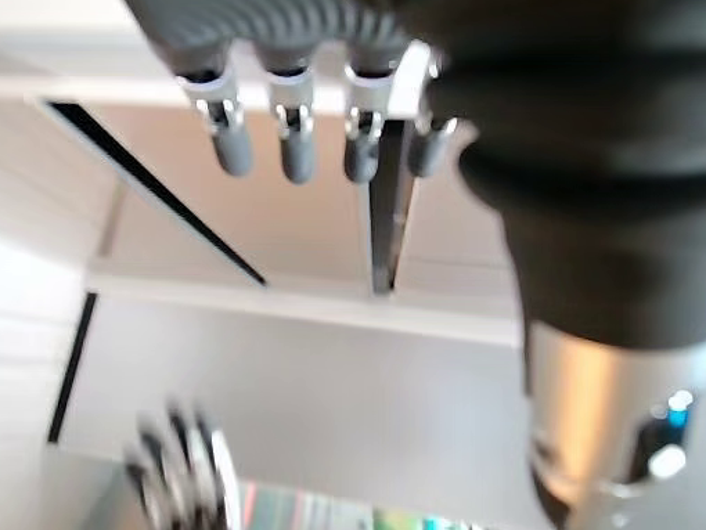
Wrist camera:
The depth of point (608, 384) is 0.081 meters.
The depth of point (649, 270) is 0.062 meters.
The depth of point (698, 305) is 0.065 meters.
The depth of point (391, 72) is 0.136 meters.
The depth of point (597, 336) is 0.075 meters.
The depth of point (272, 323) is 0.854 meters.
